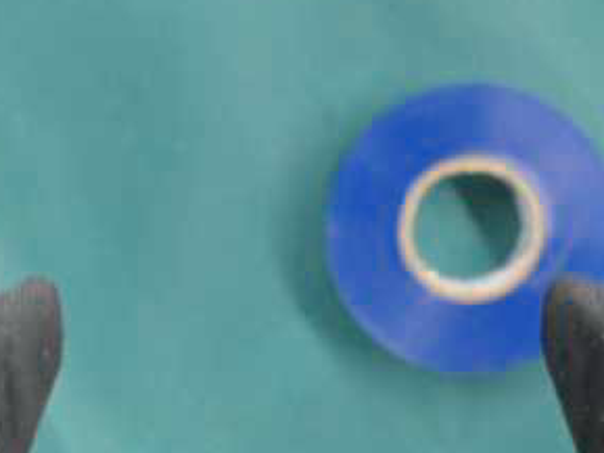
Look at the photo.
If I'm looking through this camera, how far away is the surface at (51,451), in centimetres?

36.6 centimetres.

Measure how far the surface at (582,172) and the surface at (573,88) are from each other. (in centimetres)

2.8 centimetres.

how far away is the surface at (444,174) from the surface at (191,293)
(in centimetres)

7.7 centimetres.

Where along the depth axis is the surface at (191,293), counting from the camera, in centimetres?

36.3 centimetres.

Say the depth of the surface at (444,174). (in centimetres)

34.2 centimetres.

